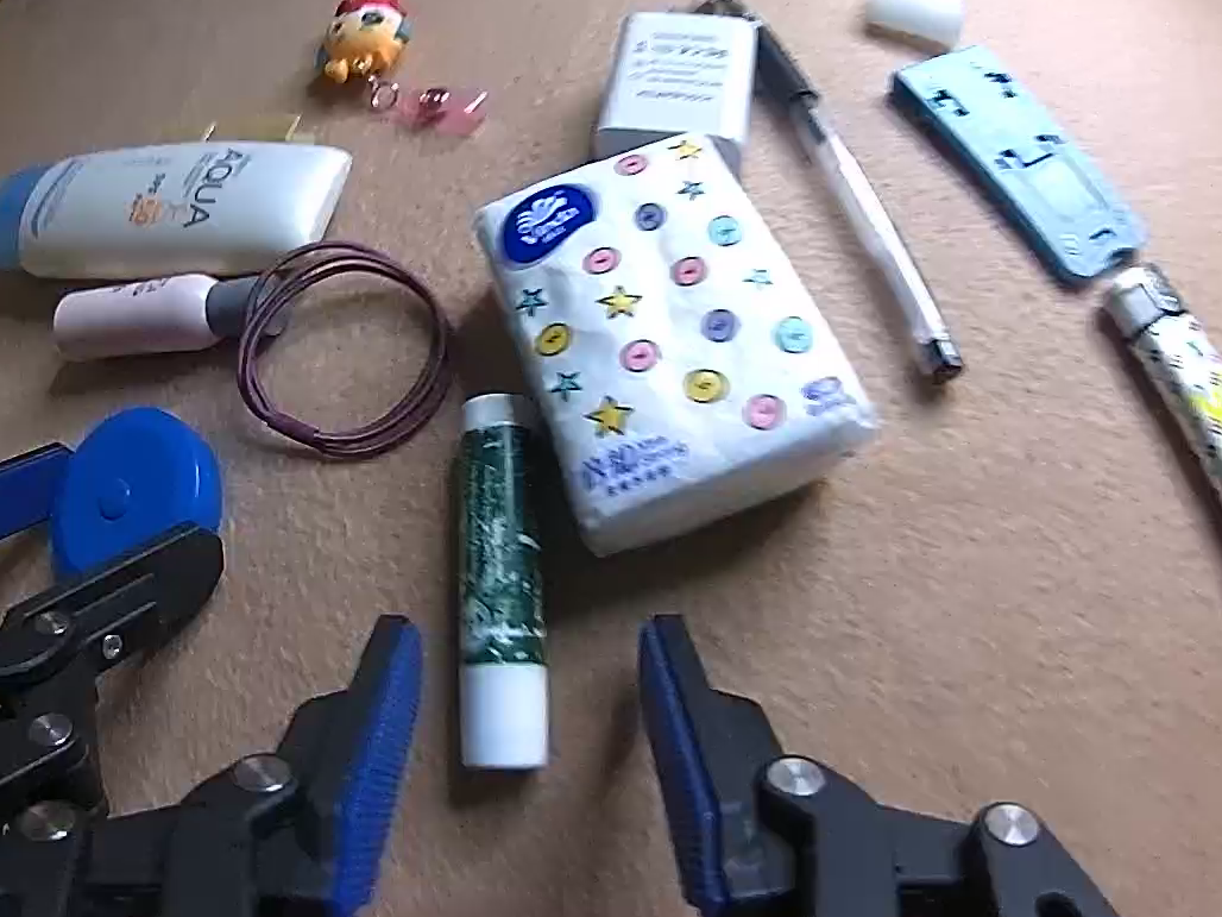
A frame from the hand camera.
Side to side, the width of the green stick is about 1.6 centimeters.
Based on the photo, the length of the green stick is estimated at 7.1 centimeters.
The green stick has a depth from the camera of 13.1 centimeters.
